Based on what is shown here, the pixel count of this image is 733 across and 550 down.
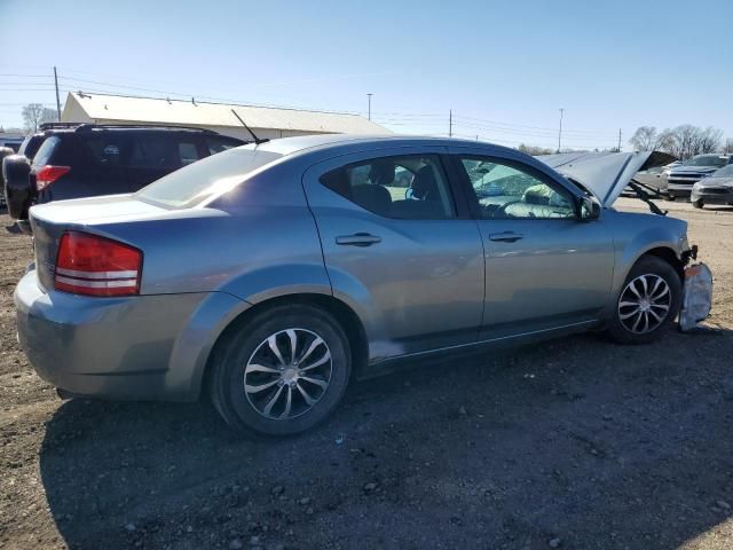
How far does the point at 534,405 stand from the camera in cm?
356

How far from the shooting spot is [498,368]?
4.11 m

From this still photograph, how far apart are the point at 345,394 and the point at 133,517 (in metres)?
1.51

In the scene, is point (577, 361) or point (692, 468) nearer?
point (692, 468)

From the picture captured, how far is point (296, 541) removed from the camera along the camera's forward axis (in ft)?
7.61

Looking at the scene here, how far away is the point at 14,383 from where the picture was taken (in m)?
3.70

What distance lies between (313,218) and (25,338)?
1569 millimetres

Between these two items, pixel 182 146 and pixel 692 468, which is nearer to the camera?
pixel 692 468

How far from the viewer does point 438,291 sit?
336 cm

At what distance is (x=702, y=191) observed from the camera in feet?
57.6

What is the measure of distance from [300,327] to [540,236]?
5.93 feet

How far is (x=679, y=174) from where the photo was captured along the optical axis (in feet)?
71.2

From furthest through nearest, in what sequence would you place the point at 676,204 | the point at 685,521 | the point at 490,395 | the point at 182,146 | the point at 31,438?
the point at 676,204 → the point at 182,146 → the point at 490,395 → the point at 31,438 → the point at 685,521

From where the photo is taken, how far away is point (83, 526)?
2.38m

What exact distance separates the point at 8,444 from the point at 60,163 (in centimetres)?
435

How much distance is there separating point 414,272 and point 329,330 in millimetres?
604

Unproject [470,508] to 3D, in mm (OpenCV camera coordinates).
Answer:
(474, 1065, 2537)

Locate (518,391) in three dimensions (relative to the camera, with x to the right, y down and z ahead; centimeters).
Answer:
(102, 78, 375)

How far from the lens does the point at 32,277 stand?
3.06 m

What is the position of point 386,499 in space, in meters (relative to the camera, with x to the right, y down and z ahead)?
(0.09, 1.05, 2.60)

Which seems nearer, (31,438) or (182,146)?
(31,438)

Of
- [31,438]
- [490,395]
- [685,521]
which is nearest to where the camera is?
[685,521]

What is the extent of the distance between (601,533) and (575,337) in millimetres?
2601
